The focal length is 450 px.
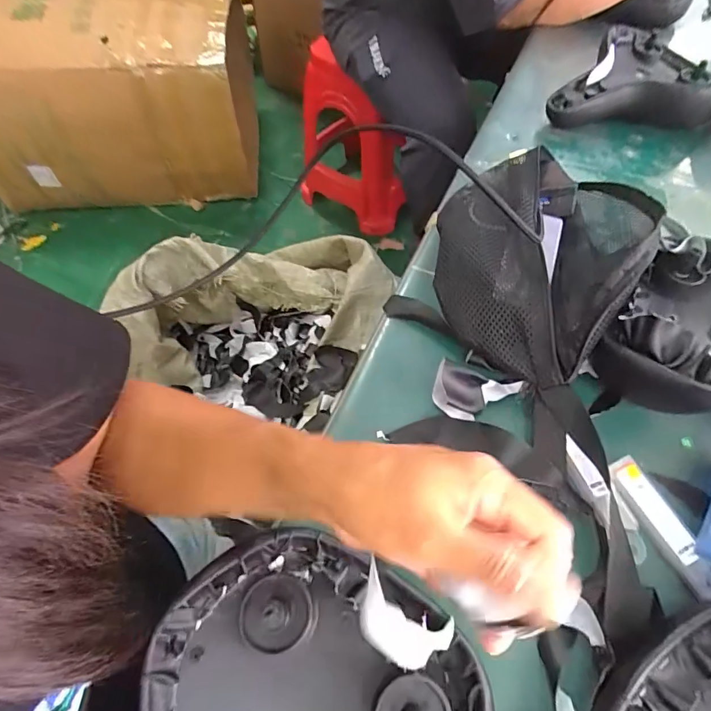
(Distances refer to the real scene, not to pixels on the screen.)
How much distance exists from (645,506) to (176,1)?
1760 mm

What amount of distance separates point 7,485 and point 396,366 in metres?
0.31

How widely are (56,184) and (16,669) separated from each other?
1.70m

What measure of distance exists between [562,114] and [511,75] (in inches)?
6.48

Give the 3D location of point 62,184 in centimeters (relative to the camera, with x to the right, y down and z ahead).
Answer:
(-93.8, -56.0, 149.9)

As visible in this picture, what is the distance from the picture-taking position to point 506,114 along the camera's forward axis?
2.008 feet

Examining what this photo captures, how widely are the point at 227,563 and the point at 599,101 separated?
0.69 metres

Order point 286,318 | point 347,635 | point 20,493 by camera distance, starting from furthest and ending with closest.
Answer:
point 286,318
point 347,635
point 20,493

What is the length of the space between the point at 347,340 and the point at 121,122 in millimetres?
1064

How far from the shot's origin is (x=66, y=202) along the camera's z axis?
155.9 centimetres

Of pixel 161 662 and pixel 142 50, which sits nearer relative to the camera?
pixel 161 662

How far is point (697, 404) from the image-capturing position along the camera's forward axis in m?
0.32

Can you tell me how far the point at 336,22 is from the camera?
3.789 feet

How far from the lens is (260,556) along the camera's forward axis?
0.894 feet

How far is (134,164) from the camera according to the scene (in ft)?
4.64

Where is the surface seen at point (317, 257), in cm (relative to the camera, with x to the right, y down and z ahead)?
(-7.2, -20.0, 89.8)

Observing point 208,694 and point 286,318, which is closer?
point 208,694

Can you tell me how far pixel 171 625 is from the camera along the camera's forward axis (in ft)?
0.81

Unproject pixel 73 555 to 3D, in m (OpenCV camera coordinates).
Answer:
(-0.108, 0.077, 0.185)

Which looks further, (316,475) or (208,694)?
(208,694)

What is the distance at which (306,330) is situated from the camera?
0.86 m

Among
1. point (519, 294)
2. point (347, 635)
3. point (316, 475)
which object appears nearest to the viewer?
point (316, 475)

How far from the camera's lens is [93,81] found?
4.217 ft
